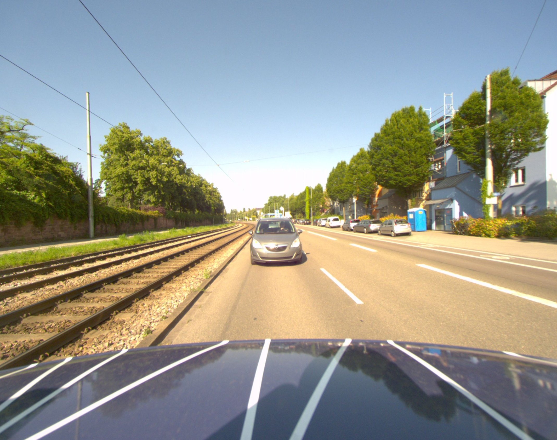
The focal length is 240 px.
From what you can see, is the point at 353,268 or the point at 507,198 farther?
the point at 507,198

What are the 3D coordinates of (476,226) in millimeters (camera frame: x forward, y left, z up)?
(16869, -13422, -451)

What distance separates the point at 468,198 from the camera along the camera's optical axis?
2065 centimetres

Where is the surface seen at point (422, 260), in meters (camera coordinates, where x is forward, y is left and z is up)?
(9.02, -5.26, -1.47)

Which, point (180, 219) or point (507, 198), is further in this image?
point (180, 219)

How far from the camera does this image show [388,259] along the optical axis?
9.09 metres

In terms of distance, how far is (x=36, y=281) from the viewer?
272 inches

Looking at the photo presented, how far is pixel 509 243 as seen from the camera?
14517 mm

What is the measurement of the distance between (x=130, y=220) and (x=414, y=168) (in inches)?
1195

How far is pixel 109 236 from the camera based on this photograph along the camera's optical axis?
69.1 ft

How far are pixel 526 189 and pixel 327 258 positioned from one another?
58.3ft

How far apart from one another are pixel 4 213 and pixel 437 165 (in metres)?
35.3

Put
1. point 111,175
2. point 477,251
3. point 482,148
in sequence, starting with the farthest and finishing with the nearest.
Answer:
1. point 111,175
2. point 482,148
3. point 477,251

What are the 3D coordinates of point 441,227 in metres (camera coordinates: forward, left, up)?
(23.23, -15.32, -0.70)

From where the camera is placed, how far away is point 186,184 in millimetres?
47688

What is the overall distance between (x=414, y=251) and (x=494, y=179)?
10.9m

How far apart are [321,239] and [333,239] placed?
827mm

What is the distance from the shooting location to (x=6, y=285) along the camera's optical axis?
6.26 meters

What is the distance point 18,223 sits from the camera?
42.3 feet

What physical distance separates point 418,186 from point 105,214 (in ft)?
103

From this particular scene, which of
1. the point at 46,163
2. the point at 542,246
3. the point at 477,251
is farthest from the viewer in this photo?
the point at 46,163

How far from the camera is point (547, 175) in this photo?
53.9 feet

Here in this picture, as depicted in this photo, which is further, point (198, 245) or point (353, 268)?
point (198, 245)
